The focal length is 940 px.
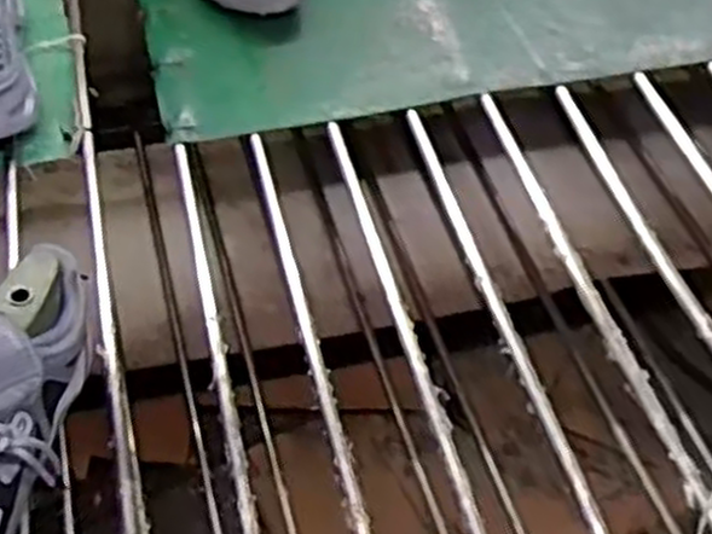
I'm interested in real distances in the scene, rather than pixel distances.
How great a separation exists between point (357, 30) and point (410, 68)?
0.234ft

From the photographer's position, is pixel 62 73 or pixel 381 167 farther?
pixel 381 167

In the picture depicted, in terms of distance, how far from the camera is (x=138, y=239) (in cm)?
114.9

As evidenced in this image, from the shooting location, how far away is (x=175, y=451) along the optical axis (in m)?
1.263

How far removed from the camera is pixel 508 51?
0.889 metres

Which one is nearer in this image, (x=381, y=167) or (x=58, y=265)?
(x=58, y=265)

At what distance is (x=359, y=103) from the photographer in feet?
2.773

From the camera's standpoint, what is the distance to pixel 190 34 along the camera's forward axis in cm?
88.7

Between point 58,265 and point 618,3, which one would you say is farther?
point 618,3

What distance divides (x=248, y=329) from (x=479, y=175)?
14.73 inches

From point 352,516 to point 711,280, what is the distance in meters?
0.734

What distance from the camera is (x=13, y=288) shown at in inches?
21.99

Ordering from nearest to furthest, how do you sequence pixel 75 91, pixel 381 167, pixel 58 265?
pixel 58 265
pixel 75 91
pixel 381 167

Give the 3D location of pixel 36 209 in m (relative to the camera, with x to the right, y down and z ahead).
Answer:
(-0.407, -0.073, 1.159)

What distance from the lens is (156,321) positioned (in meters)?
1.040

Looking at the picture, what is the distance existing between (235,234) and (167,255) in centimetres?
8.8

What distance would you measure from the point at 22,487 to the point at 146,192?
669mm

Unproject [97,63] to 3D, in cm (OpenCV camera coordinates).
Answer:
(-34.2, -27.1, 120.5)

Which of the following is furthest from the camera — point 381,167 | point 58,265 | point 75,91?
point 381,167

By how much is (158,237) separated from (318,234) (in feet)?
0.654

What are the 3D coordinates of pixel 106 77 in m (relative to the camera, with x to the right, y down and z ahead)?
(-0.334, -0.255, 1.225)

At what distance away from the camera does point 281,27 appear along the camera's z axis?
0.897 metres

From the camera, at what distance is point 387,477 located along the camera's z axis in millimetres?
1320
